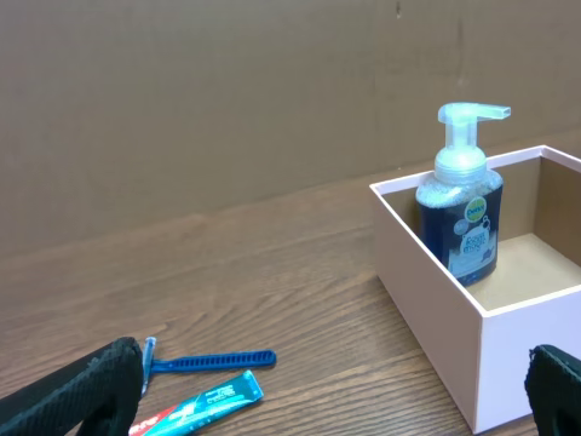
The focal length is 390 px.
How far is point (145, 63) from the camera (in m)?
0.50
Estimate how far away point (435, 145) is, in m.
0.66
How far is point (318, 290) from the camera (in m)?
0.40
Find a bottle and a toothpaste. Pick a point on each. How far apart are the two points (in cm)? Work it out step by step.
Bottle: pixel (459, 193), depth ≈ 31.7 cm
Toothpaste: pixel (206, 407), depth ≈ 27.9 cm
Difference across the image ≈ 24.7 cm
Depth difference = 31.7 − 27.9 = 3.8 cm
Straight-line distance = √(difference across the image² + depth difference²) = √(24.7² + 3.8²) = 25.0 cm
